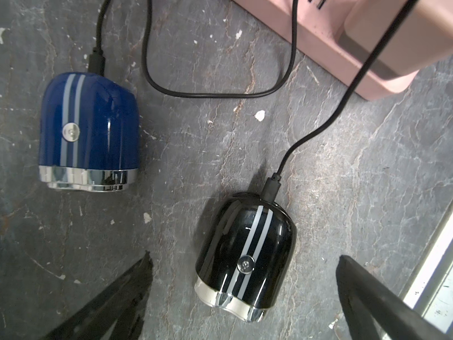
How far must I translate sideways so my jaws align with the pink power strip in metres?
right: 0.056 meters
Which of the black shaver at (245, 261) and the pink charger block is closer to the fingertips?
the black shaver
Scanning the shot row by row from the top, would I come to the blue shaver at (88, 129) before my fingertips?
yep
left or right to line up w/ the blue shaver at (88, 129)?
left
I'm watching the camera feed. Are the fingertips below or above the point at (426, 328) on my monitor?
above
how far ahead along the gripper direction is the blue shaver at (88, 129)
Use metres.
approx. 0.044 meters
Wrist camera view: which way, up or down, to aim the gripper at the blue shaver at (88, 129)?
up
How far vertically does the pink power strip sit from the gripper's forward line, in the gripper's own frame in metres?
up: 0.090 meters
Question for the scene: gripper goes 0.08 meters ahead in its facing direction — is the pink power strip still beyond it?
nope
